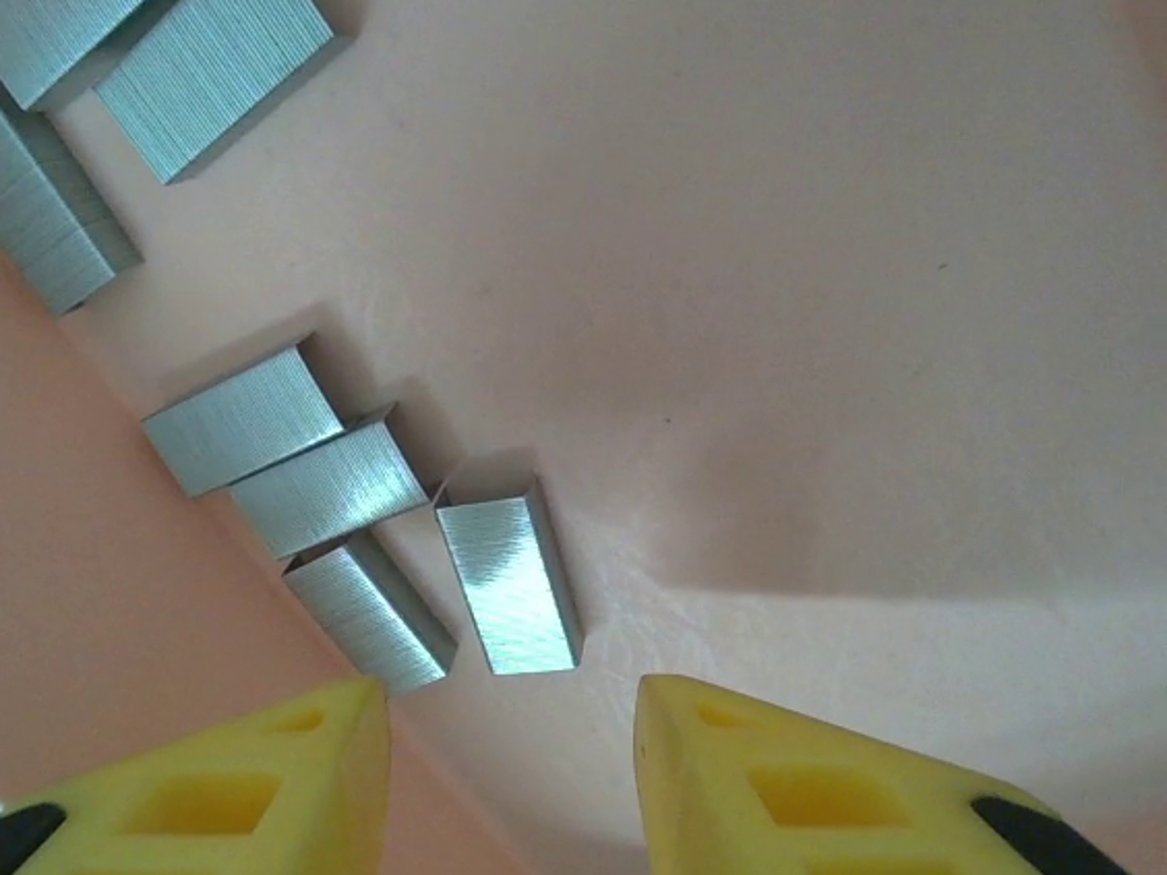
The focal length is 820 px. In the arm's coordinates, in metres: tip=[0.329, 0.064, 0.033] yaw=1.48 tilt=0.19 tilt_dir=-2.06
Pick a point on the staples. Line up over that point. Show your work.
Staples: pixel (334, 489)
Going straight down, the gripper lands at: (532, 616)
Offset right in the picture ≈ -0.028 m
Offset up in the picture ≈ 0.017 m
Picture right, in the arm's axes = (cos(yaw), sin(yaw)) = (cos(1.48), sin(1.48)) = (0.091, 0.996)
Picture up, in the arm's axes = (-sin(yaw), cos(yaw)) = (-0.996, 0.091)
Move = offset right * picture right + offset up * picture up = -0.028 * (0.091, 0.996) + 0.017 * (-0.996, 0.091) = (-0.019, -0.026) m
Goal = tip + move = (0.329, 0.064) + (-0.019, -0.026) = (0.310, 0.038) m
Distance to move = sqrt((-0.019)^2 + (-0.026)^2) = 0.032 m
Lined up already (within 0.02 m)? 0.032 >= 0.02, so no
